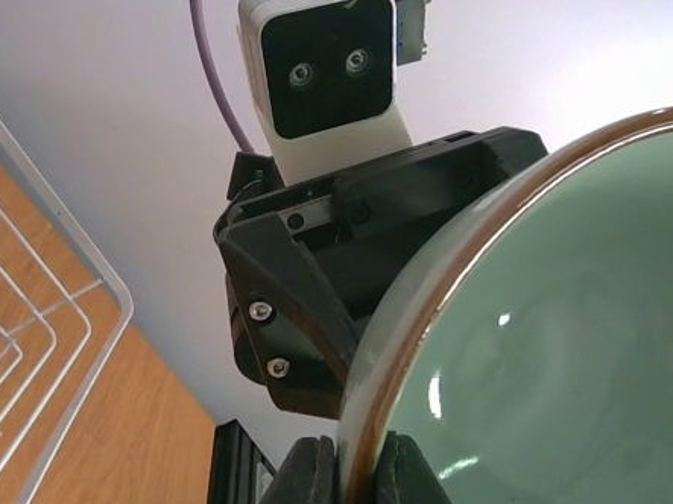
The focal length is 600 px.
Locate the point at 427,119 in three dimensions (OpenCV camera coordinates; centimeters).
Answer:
(10.8, -15.6, 70.1)

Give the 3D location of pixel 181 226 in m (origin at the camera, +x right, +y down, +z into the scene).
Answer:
(-0.189, -0.030, 0.728)

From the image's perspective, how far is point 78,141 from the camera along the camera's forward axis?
67.7 centimetres

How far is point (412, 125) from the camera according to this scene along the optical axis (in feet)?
2.295

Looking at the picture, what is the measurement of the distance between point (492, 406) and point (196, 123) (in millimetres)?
614

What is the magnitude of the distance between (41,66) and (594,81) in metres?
0.631

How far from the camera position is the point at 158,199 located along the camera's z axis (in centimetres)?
71.2

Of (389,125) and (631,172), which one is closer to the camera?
(631,172)

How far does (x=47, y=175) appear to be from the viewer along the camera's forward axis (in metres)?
0.684

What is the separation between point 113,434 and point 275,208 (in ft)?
1.495

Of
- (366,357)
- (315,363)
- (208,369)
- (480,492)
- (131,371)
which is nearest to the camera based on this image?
(366,357)

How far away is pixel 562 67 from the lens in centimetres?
69.5

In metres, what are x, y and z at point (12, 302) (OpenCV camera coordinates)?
(-0.288, 0.045, 0.528)

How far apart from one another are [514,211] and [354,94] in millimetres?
116

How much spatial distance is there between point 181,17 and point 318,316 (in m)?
0.588

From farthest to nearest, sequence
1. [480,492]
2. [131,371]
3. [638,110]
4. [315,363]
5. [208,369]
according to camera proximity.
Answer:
[208,369]
[638,110]
[131,371]
[315,363]
[480,492]

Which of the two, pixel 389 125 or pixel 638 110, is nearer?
pixel 389 125

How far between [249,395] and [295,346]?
26.44 inches

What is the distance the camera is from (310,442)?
87mm

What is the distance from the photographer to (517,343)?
135mm

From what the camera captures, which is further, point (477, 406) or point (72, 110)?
point (72, 110)

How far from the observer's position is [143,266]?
0.738 m

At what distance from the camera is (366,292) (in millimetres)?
200
